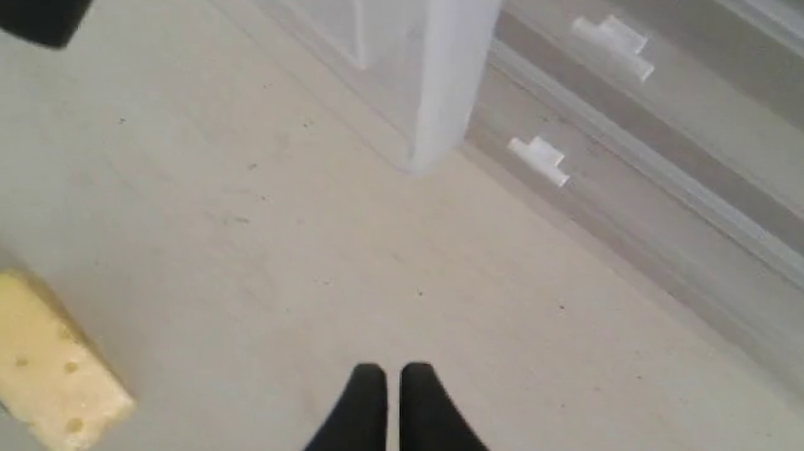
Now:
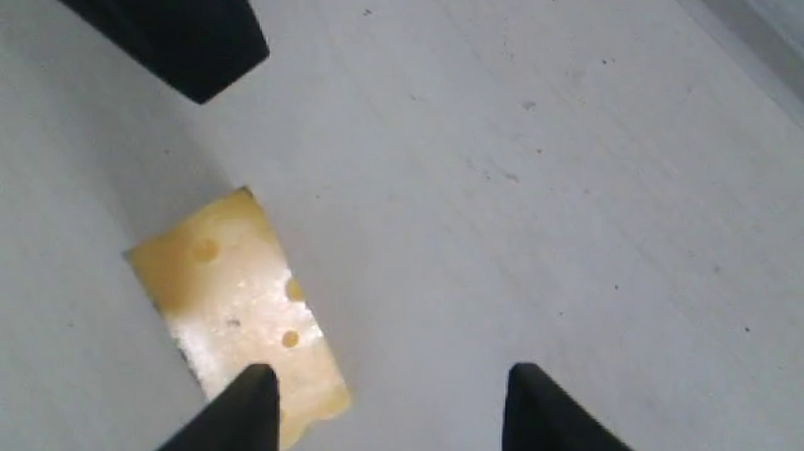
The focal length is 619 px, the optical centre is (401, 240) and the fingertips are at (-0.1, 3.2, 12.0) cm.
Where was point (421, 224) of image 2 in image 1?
[178, 268]
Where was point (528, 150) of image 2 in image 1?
[255, 199]
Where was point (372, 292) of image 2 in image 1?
[146, 325]
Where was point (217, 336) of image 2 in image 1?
[11, 376]
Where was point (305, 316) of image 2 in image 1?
[78, 349]
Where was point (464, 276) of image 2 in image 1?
[214, 299]
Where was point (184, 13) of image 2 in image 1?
out of view
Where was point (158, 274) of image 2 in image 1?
out of view
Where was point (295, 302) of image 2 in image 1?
[67, 341]
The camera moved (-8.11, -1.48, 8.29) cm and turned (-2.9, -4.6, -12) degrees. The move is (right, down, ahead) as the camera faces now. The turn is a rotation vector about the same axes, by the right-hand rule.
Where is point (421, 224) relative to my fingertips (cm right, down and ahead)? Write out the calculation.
Match in image 1: (178, 268)
Lens distortion: small
With the camera's turn undone = (178, 268) rotated by (2.9, 4.6, 12) degrees = (235, 196)
Disparity in x = 235 - 421 = -186 px
Pixels from centre = 235 - 401 = -166 px
Depth = (focal length * move right - pixels from centre * move ahead) / disparity = (619 * (-8.11) - (-166) * 8.29) / (-186) = (-5020.09 - (-1376.14)) / (-186) = -3643.95 / (-186) = 19.6 cm
Right of the camera = (x - centre x) * depth / focal length = (421 - 401) * 19.6 / 619 = 0.6 cm
Down from the camera = (y - centre y) * depth / focal length = (224 - 240) * 19.6 / 619 = -0.5 cm
From the fingertips = (right, down, depth) - fingertips = (0.6, -0.5, 19.6) - (-0.1, 3.2, 12.0) = (0.7, -3.7, 7.6) cm
Between the fingers? no
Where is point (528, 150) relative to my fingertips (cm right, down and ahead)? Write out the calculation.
Match in image 1: (255, 199)
Lens distortion: small
With the camera's turn undone = (255, 199) rotated by (2.9, 4.6, 12) degrees = (320, 144)
Disparity in x = 320 - 528 = -208 px
Pixels from centre = 320 - 401 = -81 px
Depth = (focal length * move right - pixels from centre * move ahead) / disparity = (619 * (-8.11) - (-81) * 8.29) / (-208) = (-5020.09 - (-671.49)) / (-208) = -4348.6 / (-208) = 20.9 cm
Right of the camera = (x - centre x) * depth / focal length = (528 - 401) * 20.9 / 619 = 4.3 cm
Down from the camera = (y - centre y) * depth / focal length = (150 - 240) * 20.9 / 619 = -3.0 cm
From the fingertips = (right, down, depth) - fingertips = (4.3, -3.0, 20.9) - (-0.1, 3.2, 12.0) = (4.4, -6.2, 8.9) cm
Between the fingers? no
